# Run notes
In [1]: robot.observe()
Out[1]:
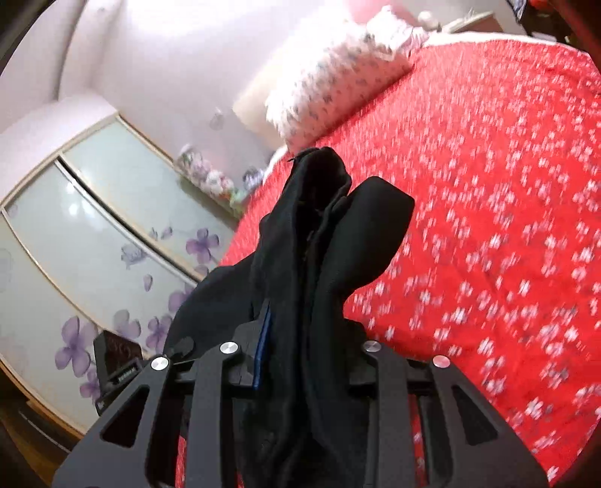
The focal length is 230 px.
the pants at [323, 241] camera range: 0.111 m
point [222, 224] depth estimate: 2.242 m
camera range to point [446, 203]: 0.219 m
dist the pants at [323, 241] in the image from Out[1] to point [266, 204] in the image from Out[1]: 0.859 m
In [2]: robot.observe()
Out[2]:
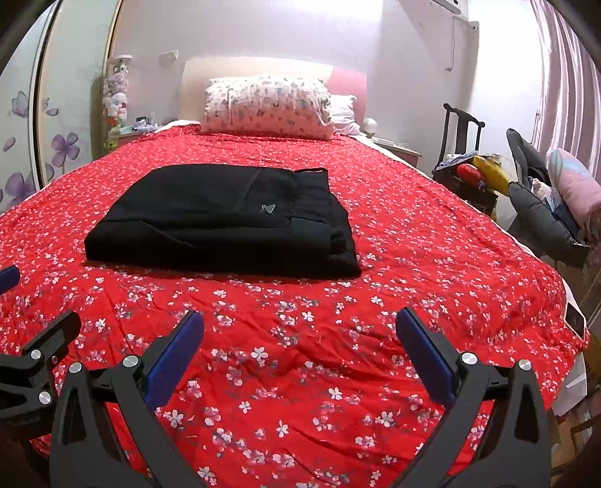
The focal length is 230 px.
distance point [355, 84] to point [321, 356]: 1.984 m
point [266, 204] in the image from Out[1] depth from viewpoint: 0.941 m
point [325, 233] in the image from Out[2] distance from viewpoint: 0.229 m
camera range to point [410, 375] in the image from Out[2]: 0.136 m
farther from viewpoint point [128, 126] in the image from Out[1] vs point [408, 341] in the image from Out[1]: Point [128, 126] in the image from Out[1]
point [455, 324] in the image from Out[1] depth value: 0.139 m
